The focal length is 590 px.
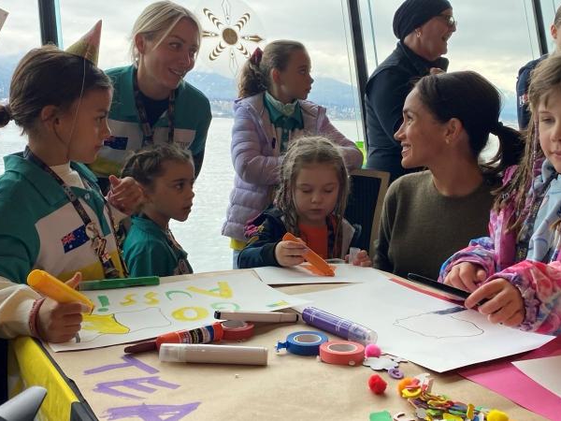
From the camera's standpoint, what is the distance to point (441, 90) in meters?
1.50

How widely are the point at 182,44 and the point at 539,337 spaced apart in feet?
4.62

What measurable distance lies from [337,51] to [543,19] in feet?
6.77

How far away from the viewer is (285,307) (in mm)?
975

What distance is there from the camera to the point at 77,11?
270 centimetres

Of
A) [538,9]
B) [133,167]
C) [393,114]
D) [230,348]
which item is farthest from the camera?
[538,9]

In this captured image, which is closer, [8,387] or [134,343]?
[134,343]

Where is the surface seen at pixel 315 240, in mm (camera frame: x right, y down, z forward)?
(102, 89, 1707)

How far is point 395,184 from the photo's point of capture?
1.62 metres

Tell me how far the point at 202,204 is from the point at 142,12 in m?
1.68

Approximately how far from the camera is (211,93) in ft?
9.16

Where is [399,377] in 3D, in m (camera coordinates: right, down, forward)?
(0.14, 0.20, 0.70)

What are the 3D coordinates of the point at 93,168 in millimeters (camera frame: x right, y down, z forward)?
(-565, -126, 1774)

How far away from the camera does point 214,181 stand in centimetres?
352

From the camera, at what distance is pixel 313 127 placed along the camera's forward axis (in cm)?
235

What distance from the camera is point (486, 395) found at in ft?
2.13

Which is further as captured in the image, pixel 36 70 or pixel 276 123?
pixel 276 123

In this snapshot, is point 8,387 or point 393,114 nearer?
point 8,387

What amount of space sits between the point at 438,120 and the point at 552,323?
80 centimetres

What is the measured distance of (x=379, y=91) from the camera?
2.13 m

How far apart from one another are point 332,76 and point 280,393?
127 inches

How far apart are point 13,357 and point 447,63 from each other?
209 centimetres

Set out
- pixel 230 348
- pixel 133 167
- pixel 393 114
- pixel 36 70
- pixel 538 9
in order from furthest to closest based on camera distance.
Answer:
1. pixel 538 9
2. pixel 393 114
3. pixel 133 167
4. pixel 36 70
5. pixel 230 348
